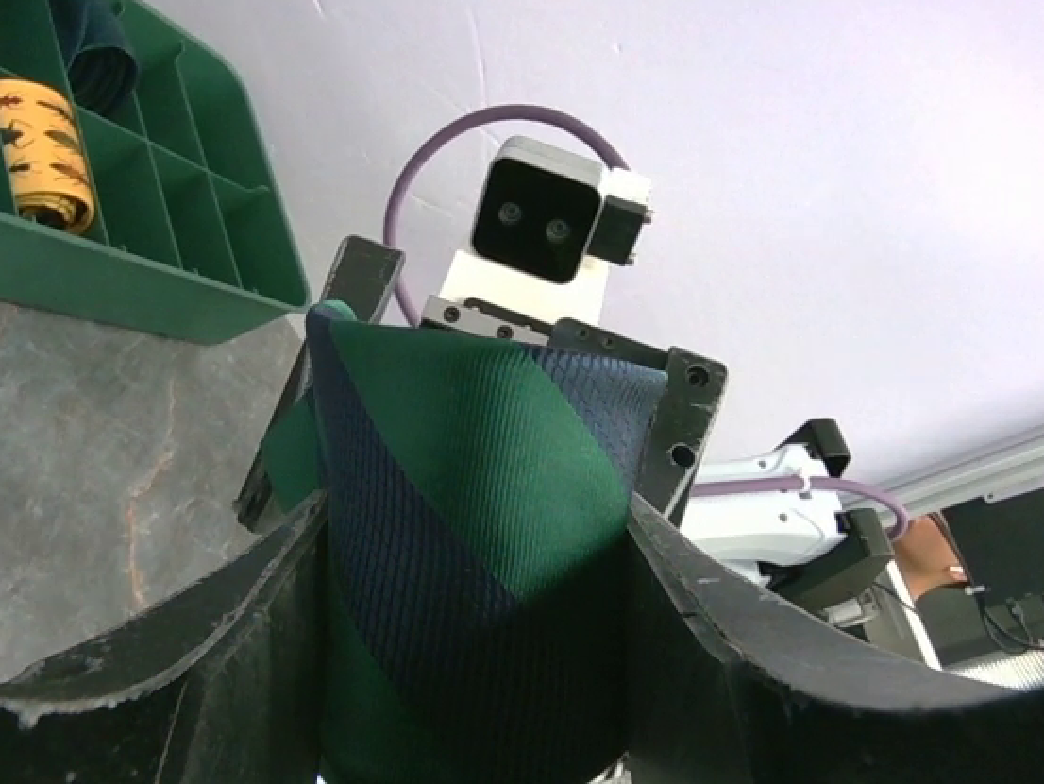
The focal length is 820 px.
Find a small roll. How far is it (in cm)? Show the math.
Pixel: (46, 163)
Endpoints: (5, 163), (83, 146)
Apparent size = sqrt((83 - 5)^2 + (163 - 146)^2) = 80 px
True size: about 4.2 cm
Depth = focal length * true size / apparent size = 820 * 4.2 / 80 = 43.0 cm
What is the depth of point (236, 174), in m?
0.663
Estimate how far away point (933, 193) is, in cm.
66.8
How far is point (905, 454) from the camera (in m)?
0.775
